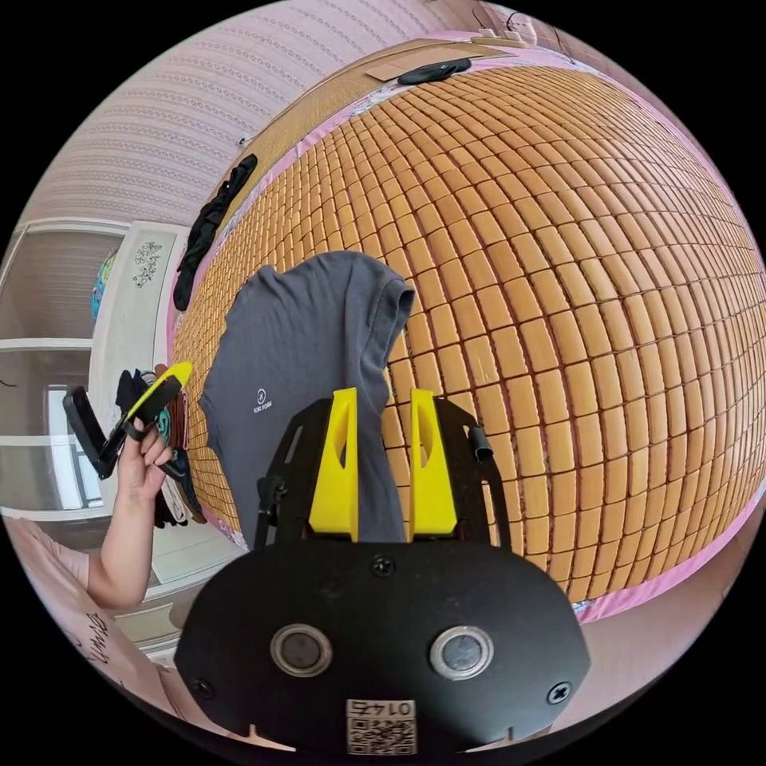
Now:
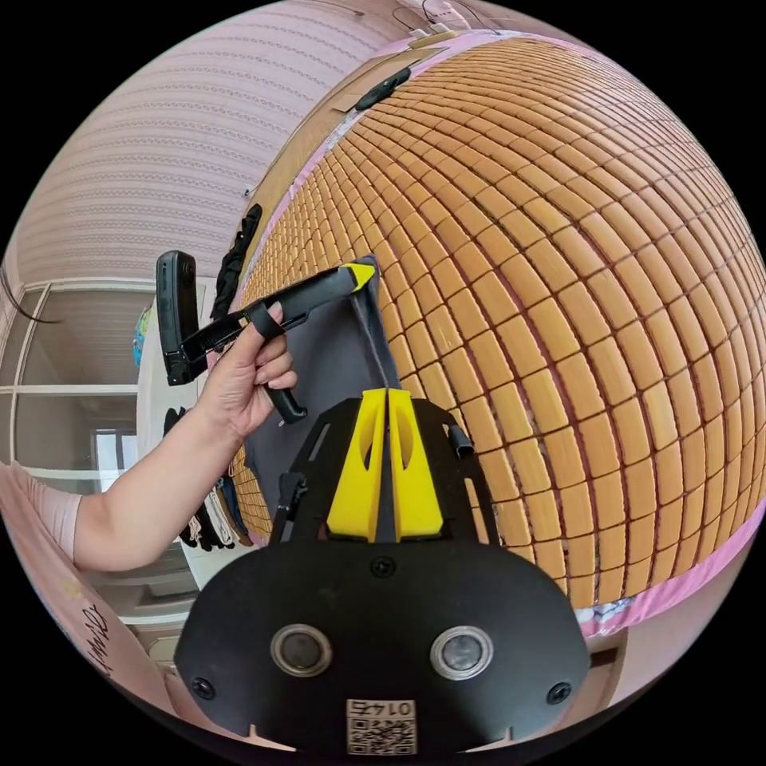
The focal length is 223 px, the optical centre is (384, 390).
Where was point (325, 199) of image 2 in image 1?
[346, 167]
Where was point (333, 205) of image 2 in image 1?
[356, 176]
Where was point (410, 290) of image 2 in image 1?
[448, 305]
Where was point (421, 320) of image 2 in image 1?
[456, 342]
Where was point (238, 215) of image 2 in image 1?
[227, 163]
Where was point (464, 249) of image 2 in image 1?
[516, 283]
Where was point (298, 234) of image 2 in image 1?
[303, 198]
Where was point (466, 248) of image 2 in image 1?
[518, 282]
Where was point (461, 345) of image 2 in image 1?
[496, 380]
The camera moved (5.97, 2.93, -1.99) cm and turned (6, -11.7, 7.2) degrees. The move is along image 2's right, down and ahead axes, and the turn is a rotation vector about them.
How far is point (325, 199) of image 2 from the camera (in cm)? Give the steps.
In image 1: (346, 167)
Lens distortion: too large to triangulate
Depth ≈ 31.2 cm
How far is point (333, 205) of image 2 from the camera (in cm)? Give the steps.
In image 1: (356, 176)
Lens distortion: too large to triangulate
Depth ≈ 29.4 cm
